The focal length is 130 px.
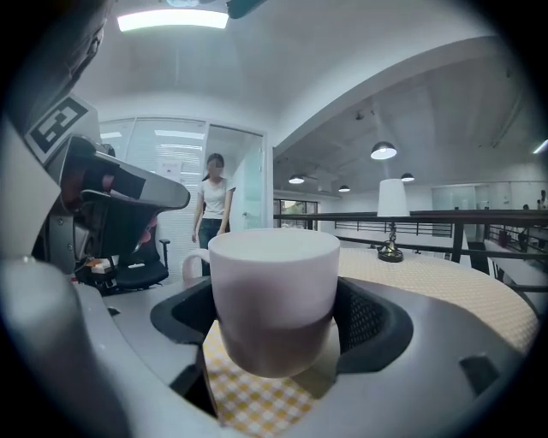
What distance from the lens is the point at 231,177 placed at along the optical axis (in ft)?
5.890

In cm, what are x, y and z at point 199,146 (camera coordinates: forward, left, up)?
(144.5, 101.1, 92.4)

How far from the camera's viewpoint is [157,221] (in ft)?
4.047

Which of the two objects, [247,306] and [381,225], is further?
[381,225]

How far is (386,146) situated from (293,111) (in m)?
1.692

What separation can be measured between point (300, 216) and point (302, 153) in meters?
3.292

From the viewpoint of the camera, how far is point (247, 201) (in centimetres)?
193.0

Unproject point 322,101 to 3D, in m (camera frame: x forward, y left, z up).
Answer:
(1.079, -0.505, 1.252)

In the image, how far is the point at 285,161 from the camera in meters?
4.564

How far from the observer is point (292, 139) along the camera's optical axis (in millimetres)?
1736

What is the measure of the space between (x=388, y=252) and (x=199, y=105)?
2.641 metres

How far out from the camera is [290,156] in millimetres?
4237

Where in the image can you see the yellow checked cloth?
(256, 399)

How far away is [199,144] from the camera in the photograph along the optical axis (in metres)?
1.437

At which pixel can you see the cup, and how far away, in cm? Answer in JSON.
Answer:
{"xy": [275, 281], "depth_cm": 4.8}

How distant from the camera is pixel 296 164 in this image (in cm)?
467.7

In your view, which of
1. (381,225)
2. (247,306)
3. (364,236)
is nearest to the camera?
(247,306)

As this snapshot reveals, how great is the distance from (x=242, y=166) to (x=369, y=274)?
1.960 metres

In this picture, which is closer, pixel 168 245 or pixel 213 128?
pixel 168 245
